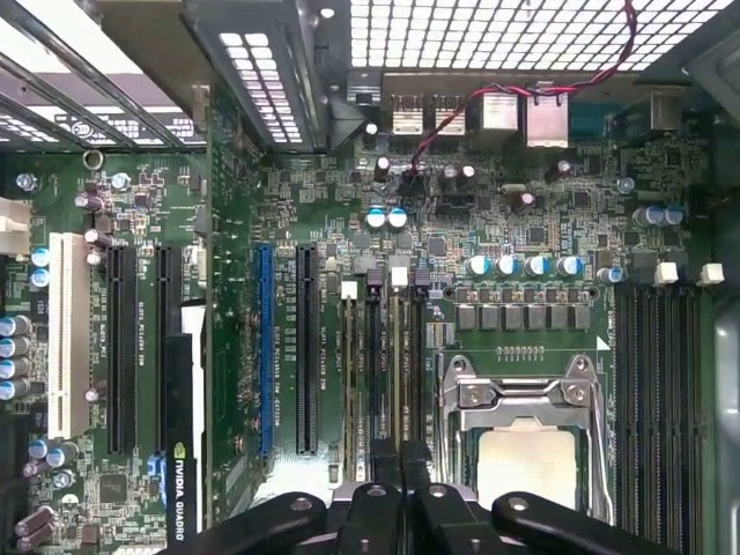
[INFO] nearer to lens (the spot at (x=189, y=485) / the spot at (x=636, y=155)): the spot at (x=189, y=485)
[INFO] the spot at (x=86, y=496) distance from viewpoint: 20 cm
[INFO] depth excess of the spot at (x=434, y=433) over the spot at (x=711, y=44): 5 cm
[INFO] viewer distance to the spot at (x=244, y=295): 17 cm
